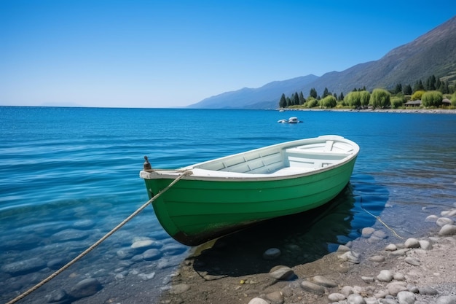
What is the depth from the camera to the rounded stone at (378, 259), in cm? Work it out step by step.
Opposite edges: (369, 258), (385, 259)
True span parallel to the image plane ≈ 33.0 cm
Apparent span = √((385 - 369)² + (259 - 258)²) = 16 px
Focal length ≈ 300 px
Distance from the camera = focal length × true span / apparent span = 300 × 33.0 / 16 = 618.8 cm
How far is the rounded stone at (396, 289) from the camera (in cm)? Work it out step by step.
Opposite edges: (386, 288), (406, 288)
True span parallel to the image plane ≈ 33.5 cm
Apparent span = 406 - 386 = 20 px
Distance from the camera = focal length × true span / apparent span = 300 × 33.5 / 20 = 502.5 cm
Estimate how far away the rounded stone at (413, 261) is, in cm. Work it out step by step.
Opposite edges: (404, 258), (420, 264)
True span parallel to the image plane ≈ 34.6 cm
Apparent span = √((420 - 404)² + (264 - 258)²) = 17 px
Distance from the camera = focal length × true span / apparent span = 300 × 34.6 / 17 = 610.6 cm
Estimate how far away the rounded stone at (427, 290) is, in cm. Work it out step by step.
Opposite edges: (418, 290), (437, 291)
True span parallel to the image plane ≈ 31.2 cm
Apparent span = √((437 - 418)² + (291 - 290)²) = 19 px
Distance from the camera = focal length × true span / apparent span = 300 × 31.2 / 19 = 492.6 cm
